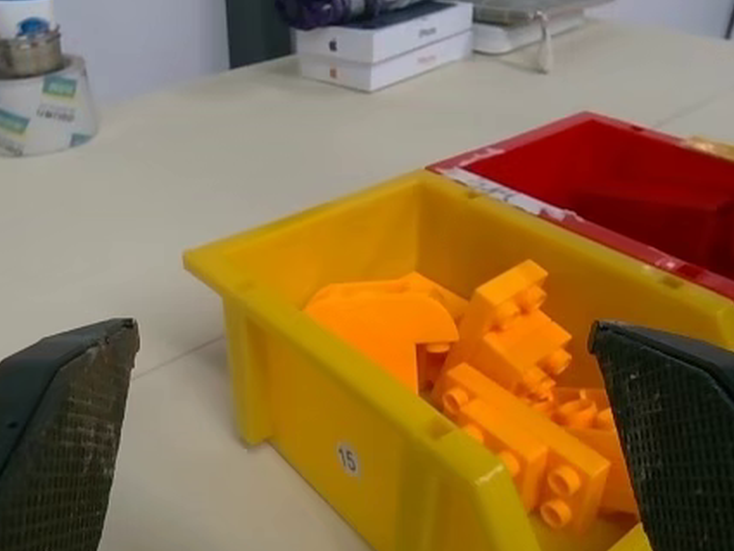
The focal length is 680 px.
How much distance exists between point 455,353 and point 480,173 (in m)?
0.101

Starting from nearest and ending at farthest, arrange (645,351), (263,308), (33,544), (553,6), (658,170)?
(33,544)
(645,351)
(263,308)
(658,170)
(553,6)

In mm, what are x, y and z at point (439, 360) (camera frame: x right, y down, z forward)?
(27, 33, 267)

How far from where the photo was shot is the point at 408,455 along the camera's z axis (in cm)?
17.7

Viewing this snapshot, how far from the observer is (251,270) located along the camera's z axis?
0.257m

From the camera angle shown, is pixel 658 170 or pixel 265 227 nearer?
pixel 265 227

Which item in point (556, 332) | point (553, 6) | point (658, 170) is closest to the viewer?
point (556, 332)

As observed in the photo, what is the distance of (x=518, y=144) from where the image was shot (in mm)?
340

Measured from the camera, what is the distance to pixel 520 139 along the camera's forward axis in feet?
1.138

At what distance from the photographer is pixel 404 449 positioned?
6.98 inches

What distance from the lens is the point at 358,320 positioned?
0.255 m

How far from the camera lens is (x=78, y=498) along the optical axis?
0.073 metres

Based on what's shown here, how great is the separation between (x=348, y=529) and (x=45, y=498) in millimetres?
183

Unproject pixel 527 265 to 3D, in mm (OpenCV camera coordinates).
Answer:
(60, -4, 264)

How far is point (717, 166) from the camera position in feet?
1.077

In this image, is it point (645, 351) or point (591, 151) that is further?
point (591, 151)

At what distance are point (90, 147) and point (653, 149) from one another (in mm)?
408

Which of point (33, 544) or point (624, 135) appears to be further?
point (624, 135)

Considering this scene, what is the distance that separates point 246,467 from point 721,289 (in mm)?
175

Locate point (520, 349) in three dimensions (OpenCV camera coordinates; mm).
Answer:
(55, 27, 251)

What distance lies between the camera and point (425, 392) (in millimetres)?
267

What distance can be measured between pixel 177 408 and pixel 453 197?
0.479 ft

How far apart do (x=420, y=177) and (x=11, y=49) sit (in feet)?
1.219
